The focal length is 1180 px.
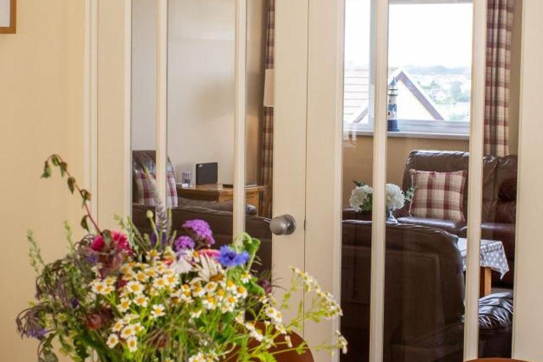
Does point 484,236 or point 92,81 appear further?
point 92,81

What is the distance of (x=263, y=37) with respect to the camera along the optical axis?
12.1 ft

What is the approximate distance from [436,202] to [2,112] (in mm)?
1392

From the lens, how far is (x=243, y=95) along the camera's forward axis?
3730mm

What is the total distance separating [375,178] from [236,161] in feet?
1.64

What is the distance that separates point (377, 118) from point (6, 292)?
132 centimetres

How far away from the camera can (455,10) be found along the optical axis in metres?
3.35

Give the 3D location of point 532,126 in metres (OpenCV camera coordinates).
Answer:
(0.72, -0.15, 3.22)

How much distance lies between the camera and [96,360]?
1614 mm

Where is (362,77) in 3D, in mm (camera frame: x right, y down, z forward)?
(272, -309, 3518)

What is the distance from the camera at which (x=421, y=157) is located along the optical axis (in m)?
3.42

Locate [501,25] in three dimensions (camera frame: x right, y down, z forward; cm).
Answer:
(64, -43, 327)

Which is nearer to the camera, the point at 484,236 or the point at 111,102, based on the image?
the point at 484,236

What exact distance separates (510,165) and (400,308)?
55 cm

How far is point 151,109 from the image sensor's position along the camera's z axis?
12.8 feet

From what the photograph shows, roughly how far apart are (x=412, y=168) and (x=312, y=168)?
331 millimetres

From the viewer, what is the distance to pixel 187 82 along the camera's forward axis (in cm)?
384

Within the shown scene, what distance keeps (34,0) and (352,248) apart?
1.30m

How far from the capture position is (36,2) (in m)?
3.83

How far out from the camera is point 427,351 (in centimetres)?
346
